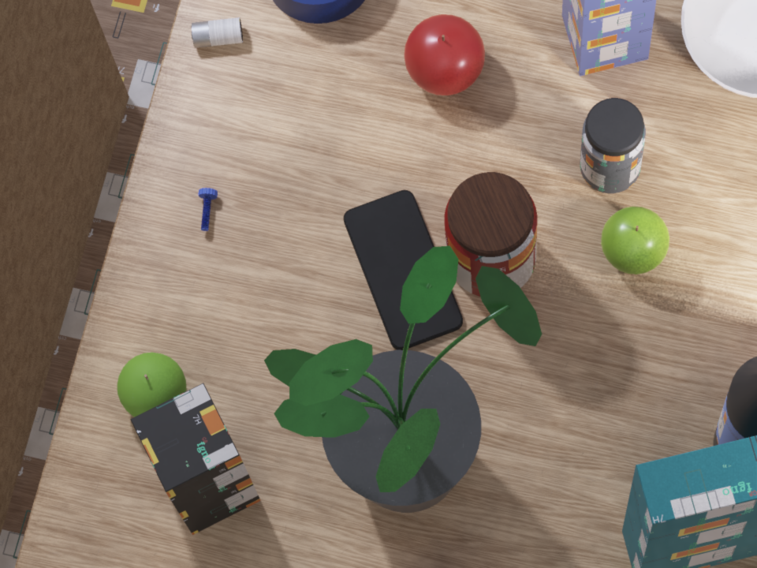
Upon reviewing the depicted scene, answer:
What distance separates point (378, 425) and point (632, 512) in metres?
0.245

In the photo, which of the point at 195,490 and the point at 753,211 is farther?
the point at 753,211

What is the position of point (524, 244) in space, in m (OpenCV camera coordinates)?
(0.138, -0.038, 2.271)

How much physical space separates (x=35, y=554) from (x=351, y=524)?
1.008 ft

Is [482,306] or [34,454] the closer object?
[482,306]

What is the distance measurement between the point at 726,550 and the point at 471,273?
0.357m

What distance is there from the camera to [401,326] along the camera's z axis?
2369 millimetres

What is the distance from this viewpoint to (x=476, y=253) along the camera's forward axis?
226.1 cm

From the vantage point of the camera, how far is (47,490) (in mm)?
2347

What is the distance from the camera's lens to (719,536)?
2147 mm

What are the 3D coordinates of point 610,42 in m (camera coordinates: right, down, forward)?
(0.230, -0.239, 2.381)

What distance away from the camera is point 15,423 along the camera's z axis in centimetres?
310.2

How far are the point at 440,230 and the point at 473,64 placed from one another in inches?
6.64

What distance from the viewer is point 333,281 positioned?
239.6 cm

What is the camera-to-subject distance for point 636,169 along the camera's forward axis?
7.768ft

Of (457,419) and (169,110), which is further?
(169,110)

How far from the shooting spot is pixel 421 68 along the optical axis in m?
2.393
